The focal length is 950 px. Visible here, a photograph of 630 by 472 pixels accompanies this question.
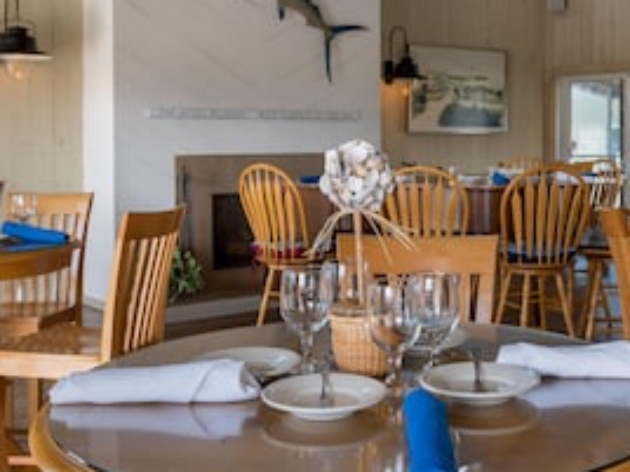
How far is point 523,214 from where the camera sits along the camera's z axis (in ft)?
16.6

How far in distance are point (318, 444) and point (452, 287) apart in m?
0.37

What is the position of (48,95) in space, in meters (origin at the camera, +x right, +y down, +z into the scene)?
(-1.91, -1.03, 7.01)

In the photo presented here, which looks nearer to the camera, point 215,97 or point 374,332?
point 374,332

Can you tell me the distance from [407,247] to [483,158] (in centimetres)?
760

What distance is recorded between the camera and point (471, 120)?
952 centimetres

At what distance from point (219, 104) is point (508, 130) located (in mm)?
3968

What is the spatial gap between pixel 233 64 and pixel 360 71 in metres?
1.10

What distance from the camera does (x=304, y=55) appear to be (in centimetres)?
735

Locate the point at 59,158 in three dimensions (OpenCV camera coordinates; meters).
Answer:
(-1.84, -0.58, 7.10)

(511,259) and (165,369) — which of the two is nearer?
(165,369)

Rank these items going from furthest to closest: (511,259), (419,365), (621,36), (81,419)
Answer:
(621,36), (511,259), (419,365), (81,419)

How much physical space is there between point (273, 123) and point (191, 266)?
50.8 inches

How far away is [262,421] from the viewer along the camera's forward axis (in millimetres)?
1369

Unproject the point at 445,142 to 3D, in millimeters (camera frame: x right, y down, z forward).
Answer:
(1319, -950, 9445)

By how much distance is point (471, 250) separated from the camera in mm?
2288

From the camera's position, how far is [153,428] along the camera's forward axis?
1350 millimetres

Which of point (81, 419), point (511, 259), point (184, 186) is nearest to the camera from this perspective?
point (81, 419)

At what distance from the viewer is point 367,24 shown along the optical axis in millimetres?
7600

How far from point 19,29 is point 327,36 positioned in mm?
2279

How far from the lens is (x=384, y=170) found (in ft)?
6.13

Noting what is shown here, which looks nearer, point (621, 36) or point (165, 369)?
point (165, 369)

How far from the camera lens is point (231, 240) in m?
7.20
